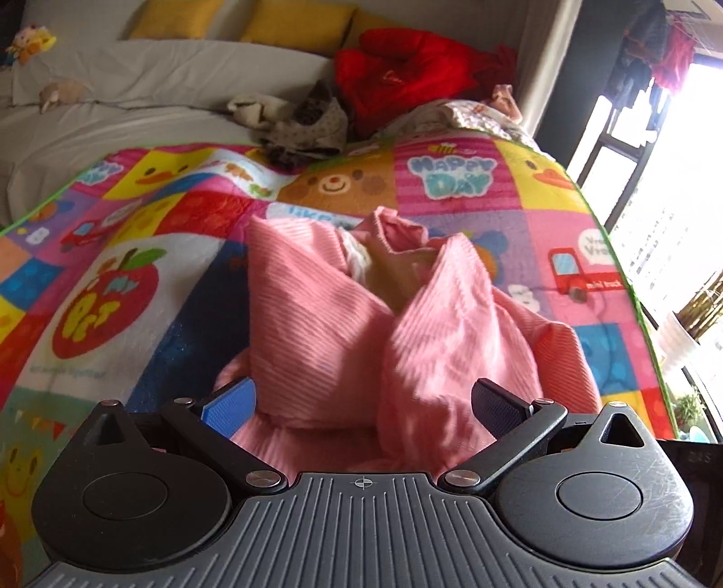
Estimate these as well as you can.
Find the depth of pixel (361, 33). 37.3 inches
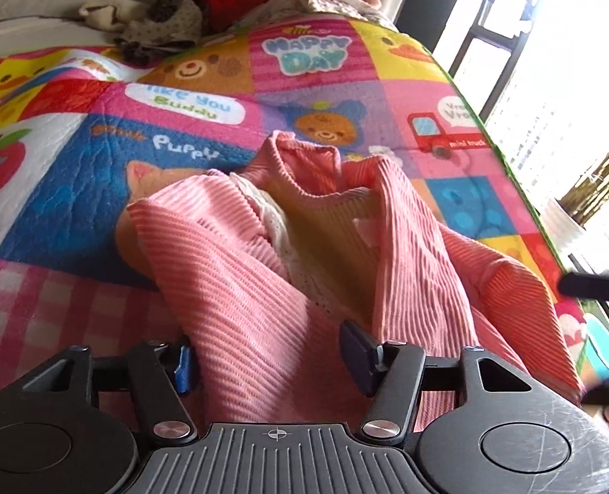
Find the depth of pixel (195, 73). 19.3 inches
